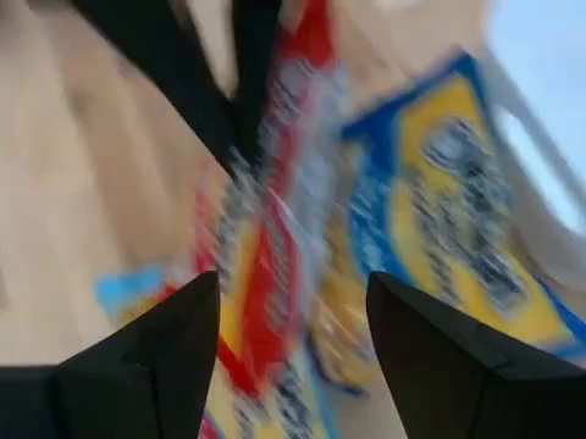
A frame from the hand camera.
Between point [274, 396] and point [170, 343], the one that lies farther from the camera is point [274, 396].
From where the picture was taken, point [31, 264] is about 25.7 cm away.
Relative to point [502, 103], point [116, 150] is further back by 9.4 cm.
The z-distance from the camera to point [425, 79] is 19.6 cm.
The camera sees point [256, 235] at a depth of 13.1 cm.
